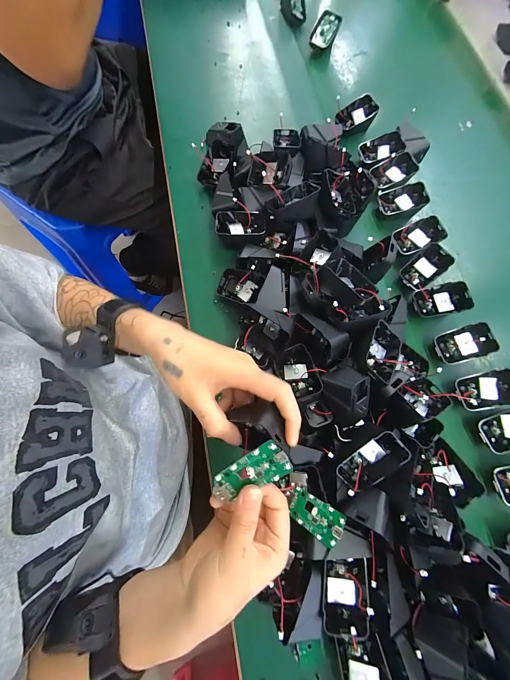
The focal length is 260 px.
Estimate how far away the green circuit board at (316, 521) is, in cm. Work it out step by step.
Edges: (287, 491), (341, 537)
Actual span ≈ 7.4 cm
Apparent span = √((341 − 287)² + (537 − 491)²) = 71 px
Distance = focal length × actual span ÷ apparent span = 260 × 7.4 ÷ 71 = 27.1 cm
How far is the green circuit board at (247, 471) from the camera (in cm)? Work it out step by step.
Edges: (213, 497), (285, 453)
Actual span ≈ 6.7 cm
Apparent span = √((285 − 213)² + (497 − 453)²) = 84 px
Distance = focal length × actual span ÷ apparent span = 260 × 6.7 ÷ 84 = 20.7 cm
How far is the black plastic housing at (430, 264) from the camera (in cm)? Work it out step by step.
Edges: (403, 284), (446, 251)
Actual span ≈ 8.1 cm
Apparent span = √((446 − 403)² + (284 − 251)²) = 54 px
Distance = focal length × actual span ÷ apparent span = 260 × 8.1 ÷ 54 = 39.0 cm
